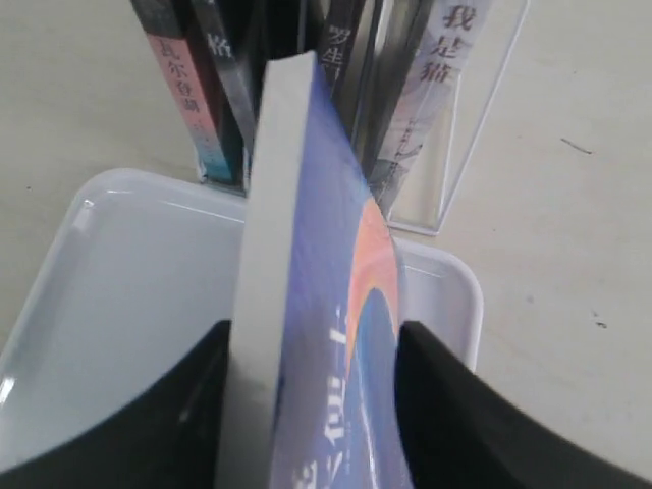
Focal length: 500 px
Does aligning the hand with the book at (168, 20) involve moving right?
no
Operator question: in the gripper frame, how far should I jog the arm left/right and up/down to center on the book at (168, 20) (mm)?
left by 57 mm and up by 77 mm
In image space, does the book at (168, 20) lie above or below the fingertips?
above
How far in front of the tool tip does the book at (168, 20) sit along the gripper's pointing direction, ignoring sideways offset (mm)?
105 mm
